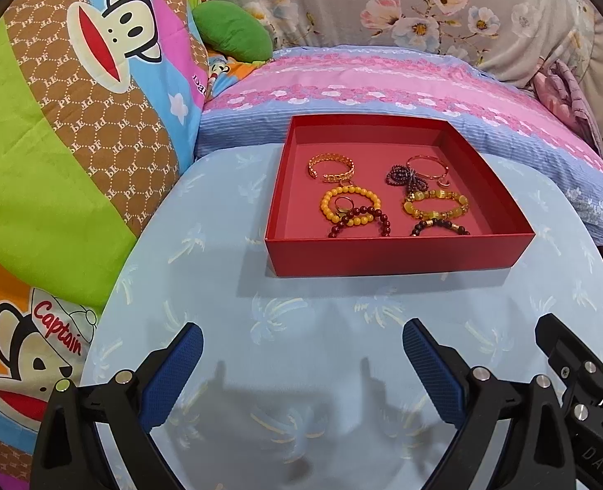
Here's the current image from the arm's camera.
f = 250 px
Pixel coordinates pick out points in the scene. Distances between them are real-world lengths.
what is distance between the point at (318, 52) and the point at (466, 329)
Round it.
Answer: 40 inches
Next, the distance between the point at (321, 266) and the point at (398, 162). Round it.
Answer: 8 inches
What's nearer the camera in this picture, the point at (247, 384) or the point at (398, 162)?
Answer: the point at (247, 384)
